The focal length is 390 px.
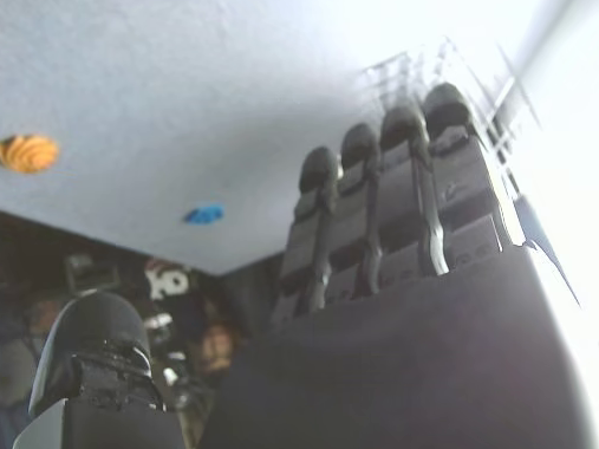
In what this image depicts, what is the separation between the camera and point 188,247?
707 mm

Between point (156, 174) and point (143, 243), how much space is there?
210mm

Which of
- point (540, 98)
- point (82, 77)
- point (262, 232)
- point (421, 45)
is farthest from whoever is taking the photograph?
point (262, 232)

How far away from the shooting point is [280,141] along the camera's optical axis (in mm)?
468

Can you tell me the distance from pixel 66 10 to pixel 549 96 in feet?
1.819

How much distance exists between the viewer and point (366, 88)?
0.428m

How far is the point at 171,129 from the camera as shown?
0.380m

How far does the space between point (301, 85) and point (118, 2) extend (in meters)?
0.177

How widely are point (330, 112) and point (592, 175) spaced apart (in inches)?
14.36

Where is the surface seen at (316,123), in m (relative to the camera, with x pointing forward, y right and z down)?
(0.458, 0.020, -0.117)

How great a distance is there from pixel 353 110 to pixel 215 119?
0.166 meters

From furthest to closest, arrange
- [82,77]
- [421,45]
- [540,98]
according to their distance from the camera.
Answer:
[540,98] → [421,45] → [82,77]

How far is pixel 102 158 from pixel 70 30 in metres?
0.151

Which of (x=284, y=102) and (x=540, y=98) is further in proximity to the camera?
(x=540, y=98)

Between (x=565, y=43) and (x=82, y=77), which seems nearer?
(x=82, y=77)

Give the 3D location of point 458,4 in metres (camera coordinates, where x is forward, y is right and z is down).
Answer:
(0.355, 0.146, -0.202)

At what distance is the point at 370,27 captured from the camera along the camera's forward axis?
34.3 centimetres

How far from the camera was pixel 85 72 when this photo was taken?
0.285m

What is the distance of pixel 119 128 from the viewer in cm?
35.3

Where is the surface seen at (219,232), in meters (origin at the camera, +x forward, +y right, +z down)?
(0.696, -0.140, 0.014)

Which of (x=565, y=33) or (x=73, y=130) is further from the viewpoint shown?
(x=565, y=33)

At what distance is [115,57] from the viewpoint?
0.923 feet

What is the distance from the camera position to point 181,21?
0.899ft
